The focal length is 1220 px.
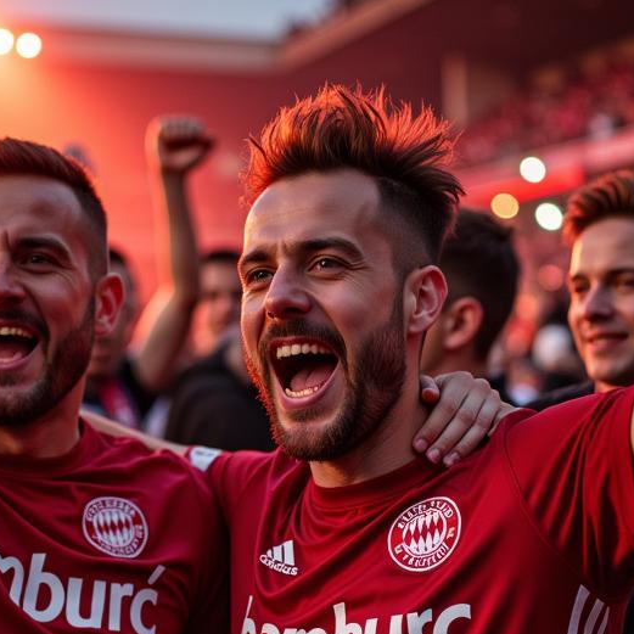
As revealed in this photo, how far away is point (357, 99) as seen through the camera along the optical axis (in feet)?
8.78

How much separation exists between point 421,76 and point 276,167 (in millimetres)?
27179

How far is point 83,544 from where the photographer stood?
247 centimetres

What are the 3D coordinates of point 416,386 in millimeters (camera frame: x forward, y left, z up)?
(2470, -200, -141)

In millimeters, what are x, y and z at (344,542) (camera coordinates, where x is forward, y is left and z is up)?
(2274, -54, -423)

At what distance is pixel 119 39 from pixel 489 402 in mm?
27890

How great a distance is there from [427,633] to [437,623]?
24 mm

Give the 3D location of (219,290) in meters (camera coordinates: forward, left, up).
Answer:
(6.34, 0.51, 0.14)

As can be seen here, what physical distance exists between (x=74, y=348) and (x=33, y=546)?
515 millimetres

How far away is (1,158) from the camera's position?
9.07 ft

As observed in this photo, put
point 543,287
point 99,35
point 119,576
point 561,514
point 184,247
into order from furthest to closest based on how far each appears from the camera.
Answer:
1. point 99,35
2. point 543,287
3. point 184,247
4. point 119,576
5. point 561,514

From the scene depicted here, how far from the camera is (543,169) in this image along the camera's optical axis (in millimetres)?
23582

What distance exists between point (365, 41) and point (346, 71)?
1680 millimetres

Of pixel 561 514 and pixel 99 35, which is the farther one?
pixel 99 35

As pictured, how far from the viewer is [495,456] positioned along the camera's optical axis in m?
2.23

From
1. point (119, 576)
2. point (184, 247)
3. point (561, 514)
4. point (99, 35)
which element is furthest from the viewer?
point (99, 35)

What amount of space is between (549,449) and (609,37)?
81.0 ft

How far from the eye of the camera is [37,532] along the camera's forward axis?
95.1 inches

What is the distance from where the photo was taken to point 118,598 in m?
2.43

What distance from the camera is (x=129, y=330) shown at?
5.75 m

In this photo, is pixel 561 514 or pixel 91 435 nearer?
pixel 561 514

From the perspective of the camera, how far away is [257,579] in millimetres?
2379

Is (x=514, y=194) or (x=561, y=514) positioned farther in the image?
(x=514, y=194)
